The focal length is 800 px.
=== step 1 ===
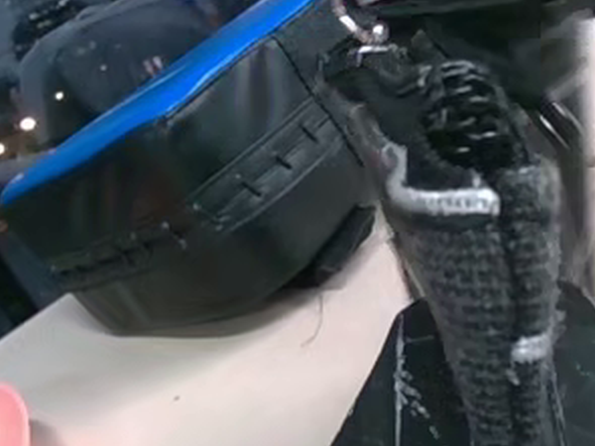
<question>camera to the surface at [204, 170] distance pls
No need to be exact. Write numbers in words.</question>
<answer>Fifteen inches.</answer>
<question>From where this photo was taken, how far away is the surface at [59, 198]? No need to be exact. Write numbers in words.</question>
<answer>Seventeen inches.</answer>
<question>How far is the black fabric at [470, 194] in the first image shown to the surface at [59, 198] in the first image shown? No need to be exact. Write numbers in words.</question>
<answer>Sixteen inches.</answer>
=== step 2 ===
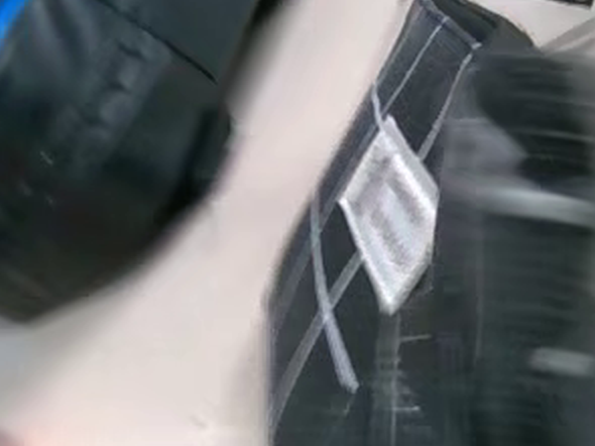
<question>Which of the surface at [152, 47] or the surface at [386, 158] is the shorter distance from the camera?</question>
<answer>The surface at [386, 158].</answer>
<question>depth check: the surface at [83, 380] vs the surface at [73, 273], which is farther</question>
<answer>The surface at [73, 273].</answer>
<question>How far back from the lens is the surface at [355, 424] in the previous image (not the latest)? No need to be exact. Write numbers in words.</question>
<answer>Three inches.</answer>
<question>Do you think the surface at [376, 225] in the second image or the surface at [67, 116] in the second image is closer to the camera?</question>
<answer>The surface at [376, 225] in the second image.</answer>
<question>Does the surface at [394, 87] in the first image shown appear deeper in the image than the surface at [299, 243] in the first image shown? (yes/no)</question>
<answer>No.</answer>
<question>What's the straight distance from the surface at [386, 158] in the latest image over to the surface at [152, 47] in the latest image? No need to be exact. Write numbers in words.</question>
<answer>Eleven inches.</answer>
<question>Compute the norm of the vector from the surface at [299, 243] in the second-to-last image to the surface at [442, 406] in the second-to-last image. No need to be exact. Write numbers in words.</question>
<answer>Thirteen inches.</answer>
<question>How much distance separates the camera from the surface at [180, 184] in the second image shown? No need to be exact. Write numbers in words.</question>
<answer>Sixteen inches.</answer>
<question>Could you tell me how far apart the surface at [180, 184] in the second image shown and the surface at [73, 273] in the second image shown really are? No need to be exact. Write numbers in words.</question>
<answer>Three inches.</answer>
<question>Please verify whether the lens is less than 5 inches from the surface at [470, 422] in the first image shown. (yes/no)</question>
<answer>Yes.</answer>
